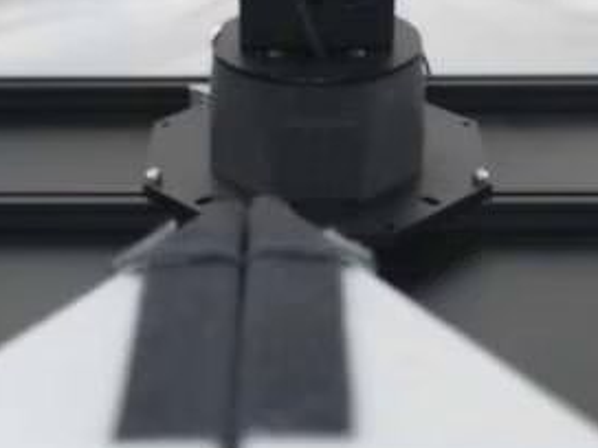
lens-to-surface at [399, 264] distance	768 mm.
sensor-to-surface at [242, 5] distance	709 mm.
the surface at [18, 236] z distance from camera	811 mm.
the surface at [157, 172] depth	799 mm.
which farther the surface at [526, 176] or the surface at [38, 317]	The surface at [526, 176].
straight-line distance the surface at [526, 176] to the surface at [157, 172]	220 mm.
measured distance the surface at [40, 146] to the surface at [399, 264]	280 mm.
